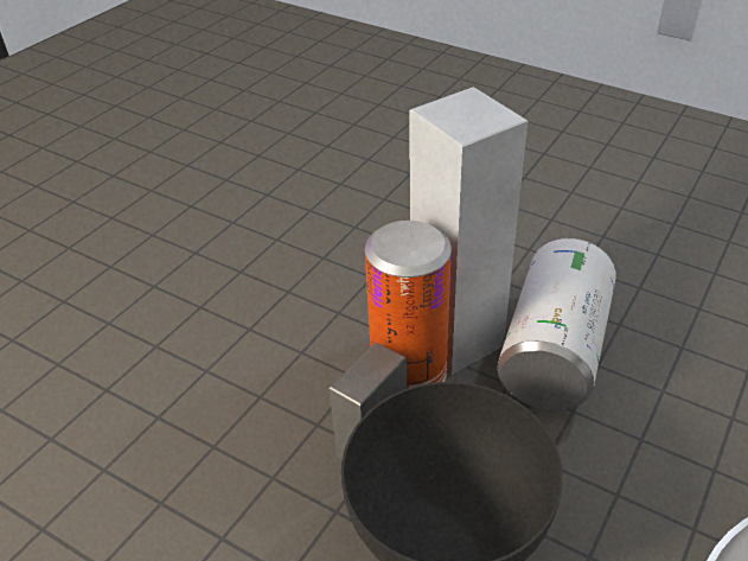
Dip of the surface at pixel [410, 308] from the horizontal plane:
90 degrees
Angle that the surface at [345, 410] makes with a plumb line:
0 degrees
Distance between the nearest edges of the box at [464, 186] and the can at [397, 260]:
5 millimeters
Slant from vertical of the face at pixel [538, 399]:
0 degrees
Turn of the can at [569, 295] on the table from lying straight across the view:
70 degrees
